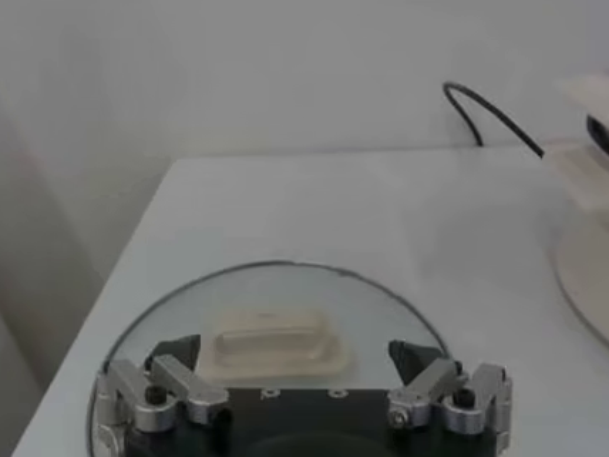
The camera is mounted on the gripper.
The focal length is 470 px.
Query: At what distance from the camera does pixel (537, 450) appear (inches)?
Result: Approximately 12.6 in.
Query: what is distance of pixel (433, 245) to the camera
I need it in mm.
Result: Its depth is about 508 mm.
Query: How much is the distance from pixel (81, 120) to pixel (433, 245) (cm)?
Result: About 51.0 cm apart.
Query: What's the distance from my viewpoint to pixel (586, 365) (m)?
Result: Depth: 0.375 m.
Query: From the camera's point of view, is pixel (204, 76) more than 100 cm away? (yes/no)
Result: No.
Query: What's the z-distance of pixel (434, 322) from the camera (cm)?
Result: 41.7 cm from the camera.
